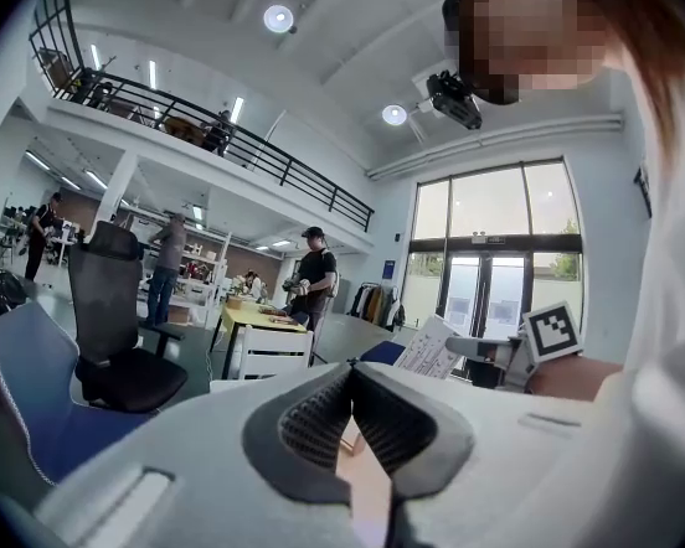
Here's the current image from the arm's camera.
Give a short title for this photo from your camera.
Busy workshop beneath a mezzanine
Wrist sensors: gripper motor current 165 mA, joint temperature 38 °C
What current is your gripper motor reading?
My gripper motor current reads 165 mA.
Can you tell me which is farther away, pixel x=255, y=117 or the spot at x=428, y=349? Answer in a sentence.
In this photo, of pixel x=255, y=117 and the spot at x=428, y=349, the more distant one is pixel x=255, y=117.
So how far away from us is pixel x=223, y=226 in this picture (m)? Answer in a sentence.
The distance between the lens and pixel x=223, y=226 is 5.7 meters.
Camera-wise, pixel x=355, y=319 or pixel x=431, y=194, which is closer? Answer in a sentence.
Of pixel x=355, y=319 and pixel x=431, y=194, the lower depth value goes to pixel x=355, y=319.
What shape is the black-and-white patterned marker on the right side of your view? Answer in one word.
Square
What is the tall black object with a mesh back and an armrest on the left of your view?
It is an office chair.
Between pixel x=496, y=252 and pixel x=454, y=181, which is nearer the lens? Answer in a sentence.
Looking at pixel x=454, y=181 and pixel x=496, y=252, what sits nearer the lens is pixel x=496, y=252.
